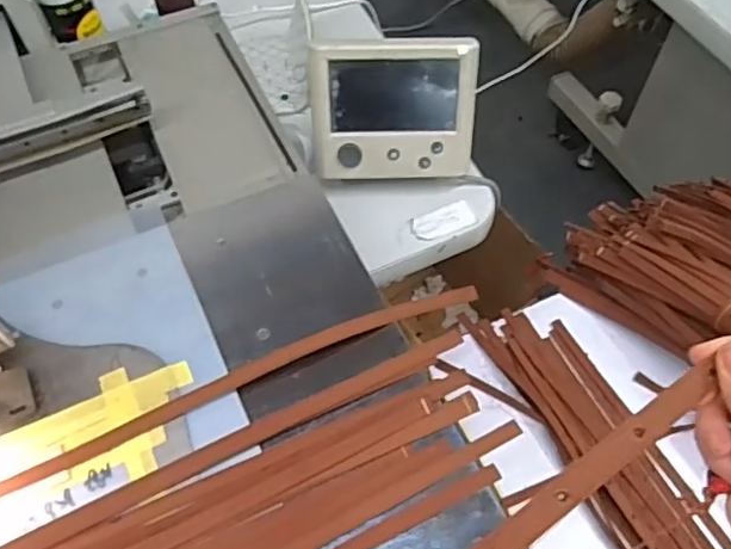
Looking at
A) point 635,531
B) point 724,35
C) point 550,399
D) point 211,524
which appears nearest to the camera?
point 211,524

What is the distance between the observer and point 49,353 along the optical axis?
0.642 meters

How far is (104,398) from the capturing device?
621mm

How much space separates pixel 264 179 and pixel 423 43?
0.809ft

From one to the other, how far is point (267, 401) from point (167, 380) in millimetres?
97

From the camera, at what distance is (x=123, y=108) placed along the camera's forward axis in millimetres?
768

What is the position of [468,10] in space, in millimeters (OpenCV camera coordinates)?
(323, -825, 2124)

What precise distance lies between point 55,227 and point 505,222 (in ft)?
2.792

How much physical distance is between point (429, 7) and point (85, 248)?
172.8 centimetres

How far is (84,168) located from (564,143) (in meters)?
1.516

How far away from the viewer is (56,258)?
71.0cm

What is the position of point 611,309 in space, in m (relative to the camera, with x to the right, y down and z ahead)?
(0.386, 0.056, 1.033)

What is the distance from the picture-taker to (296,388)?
630mm

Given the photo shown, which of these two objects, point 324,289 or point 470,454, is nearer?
point 470,454

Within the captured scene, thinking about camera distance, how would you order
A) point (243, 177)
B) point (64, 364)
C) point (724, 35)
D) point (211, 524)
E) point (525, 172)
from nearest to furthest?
point (211, 524) < point (64, 364) < point (243, 177) < point (724, 35) < point (525, 172)

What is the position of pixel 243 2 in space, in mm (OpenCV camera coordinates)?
(-195, -436, 1108)

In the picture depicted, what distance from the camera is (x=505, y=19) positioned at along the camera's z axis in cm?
202.9

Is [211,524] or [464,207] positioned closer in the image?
[211,524]

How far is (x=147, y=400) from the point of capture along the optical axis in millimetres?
619

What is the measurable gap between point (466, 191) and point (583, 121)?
1133mm

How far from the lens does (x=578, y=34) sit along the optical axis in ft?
5.766

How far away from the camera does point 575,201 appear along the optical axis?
6.528ft

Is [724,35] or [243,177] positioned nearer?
[243,177]
